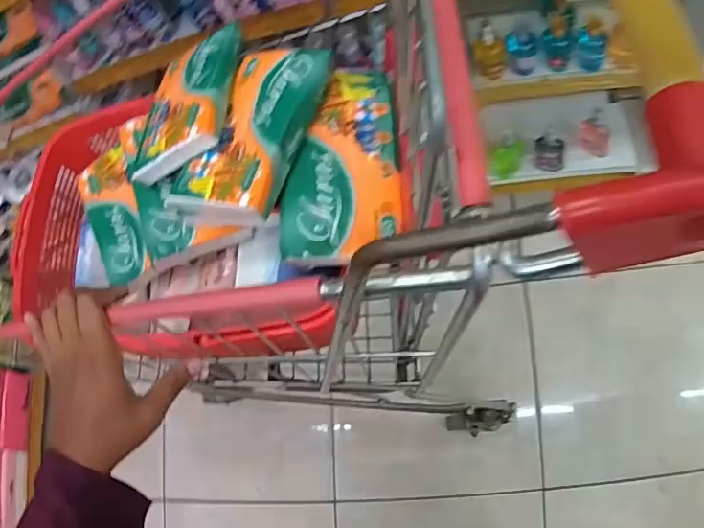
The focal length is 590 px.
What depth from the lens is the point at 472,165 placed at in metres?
0.26

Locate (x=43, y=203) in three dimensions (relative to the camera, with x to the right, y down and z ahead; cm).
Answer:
(-37.1, -8.1, 64.1)

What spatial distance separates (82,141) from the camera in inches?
27.12

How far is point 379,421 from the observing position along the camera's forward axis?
116.6 centimetres

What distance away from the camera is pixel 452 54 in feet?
0.91

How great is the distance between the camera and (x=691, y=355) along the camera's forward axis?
39.65 inches

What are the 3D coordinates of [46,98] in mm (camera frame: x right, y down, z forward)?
(-511, -293, 876)

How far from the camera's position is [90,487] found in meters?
0.33

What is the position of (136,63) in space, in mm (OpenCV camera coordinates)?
(-335, -322, 849)

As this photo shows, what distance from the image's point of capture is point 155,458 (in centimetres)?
124.5

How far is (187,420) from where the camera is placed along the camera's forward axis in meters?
1.25

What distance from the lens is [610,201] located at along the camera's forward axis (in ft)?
0.57
